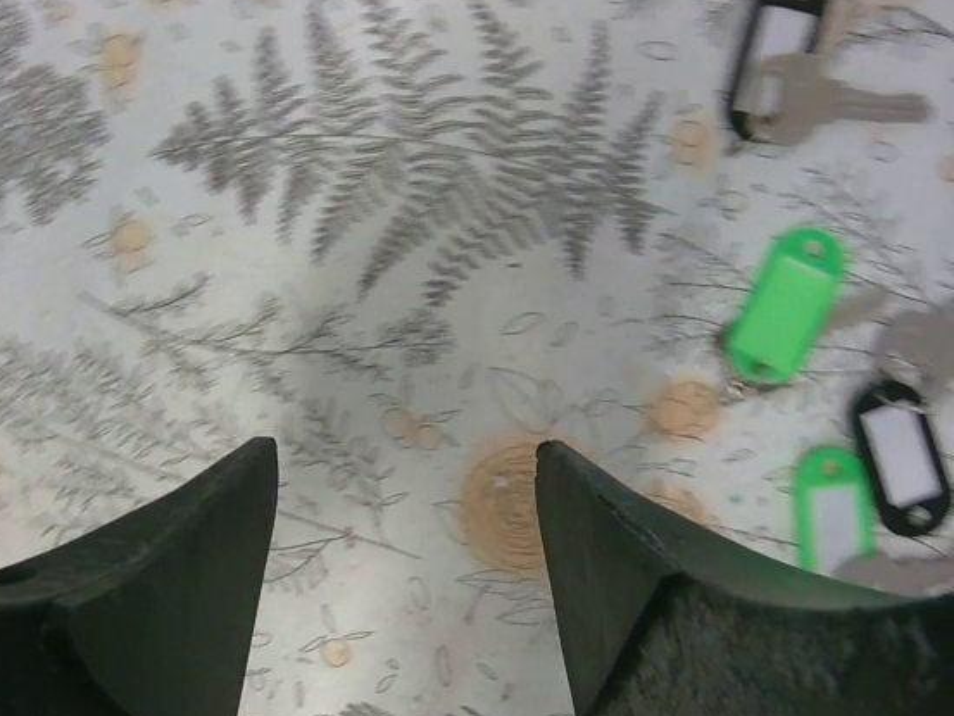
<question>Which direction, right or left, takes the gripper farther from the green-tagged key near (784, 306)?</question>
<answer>Left</answer>
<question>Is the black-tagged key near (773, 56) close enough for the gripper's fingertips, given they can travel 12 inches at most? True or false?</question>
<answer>True</answer>
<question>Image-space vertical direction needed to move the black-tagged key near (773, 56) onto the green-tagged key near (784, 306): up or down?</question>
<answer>Down</answer>
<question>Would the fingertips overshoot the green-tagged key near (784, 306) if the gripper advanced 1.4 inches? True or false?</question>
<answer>False</answer>
